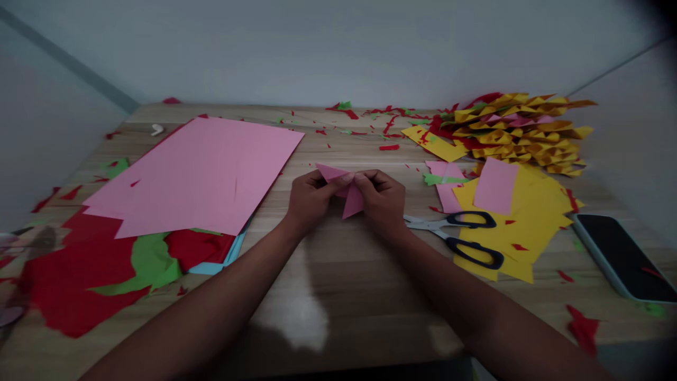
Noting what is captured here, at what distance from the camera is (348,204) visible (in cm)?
24.4

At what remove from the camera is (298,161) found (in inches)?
12.95

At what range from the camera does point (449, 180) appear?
0.316m

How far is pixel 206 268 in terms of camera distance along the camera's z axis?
0.217m

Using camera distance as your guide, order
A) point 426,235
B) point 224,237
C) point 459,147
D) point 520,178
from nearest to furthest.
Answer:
point 224,237
point 426,235
point 520,178
point 459,147

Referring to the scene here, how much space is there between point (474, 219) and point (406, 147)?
0.223m

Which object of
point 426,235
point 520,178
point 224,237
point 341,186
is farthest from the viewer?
point 520,178

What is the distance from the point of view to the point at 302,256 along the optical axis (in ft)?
0.775

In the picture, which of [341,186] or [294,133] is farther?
[294,133]

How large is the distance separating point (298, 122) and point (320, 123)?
5.2 centimetres

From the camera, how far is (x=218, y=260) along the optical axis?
0.226 meters

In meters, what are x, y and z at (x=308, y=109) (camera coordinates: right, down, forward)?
(-0.074, -0.266, 0.415)

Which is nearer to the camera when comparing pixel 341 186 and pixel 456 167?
pixel 341 186

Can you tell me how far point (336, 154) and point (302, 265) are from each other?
269 millimetres

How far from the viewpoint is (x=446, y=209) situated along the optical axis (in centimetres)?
28.9

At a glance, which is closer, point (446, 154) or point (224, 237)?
point (224, 237)

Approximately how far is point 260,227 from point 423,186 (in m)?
0.304

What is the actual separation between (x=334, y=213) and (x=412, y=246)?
5.00 inches

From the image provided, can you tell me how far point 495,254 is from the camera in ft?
0.807

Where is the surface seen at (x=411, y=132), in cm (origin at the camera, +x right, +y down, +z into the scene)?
(17.4, -17.6, 39.1)

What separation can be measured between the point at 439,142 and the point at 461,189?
0.158 metres

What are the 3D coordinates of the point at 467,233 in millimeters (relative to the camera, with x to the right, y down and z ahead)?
(209, 95, 268)

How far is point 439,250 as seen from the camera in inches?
9.96
